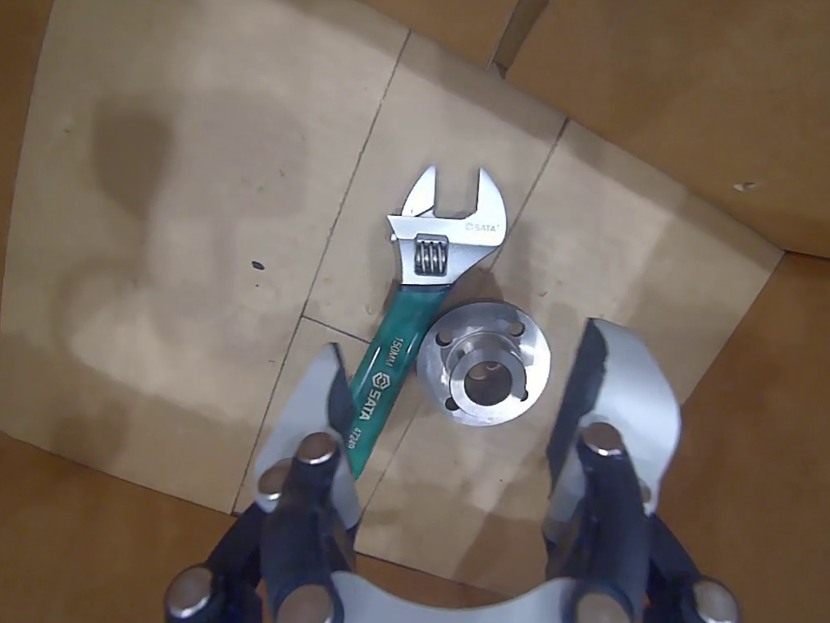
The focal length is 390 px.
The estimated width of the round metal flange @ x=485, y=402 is 5.2 centimetres.
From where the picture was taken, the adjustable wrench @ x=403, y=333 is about 15.6 centimetres away.
